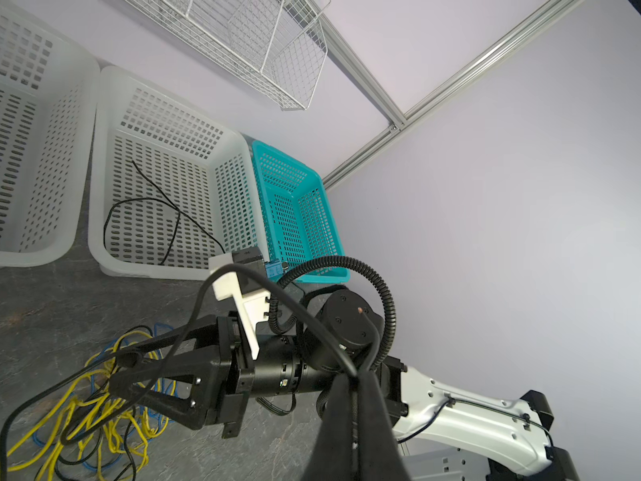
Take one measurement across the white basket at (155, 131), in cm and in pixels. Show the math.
Actual size ≈ 27.2 cm
Edges: (92, 169), (255, 180)
Size in pixels = √((255 − 92)² + (180 − 169)²) = 163 px
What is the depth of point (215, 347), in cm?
24.7
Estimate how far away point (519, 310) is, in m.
0.686
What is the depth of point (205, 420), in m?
0.244
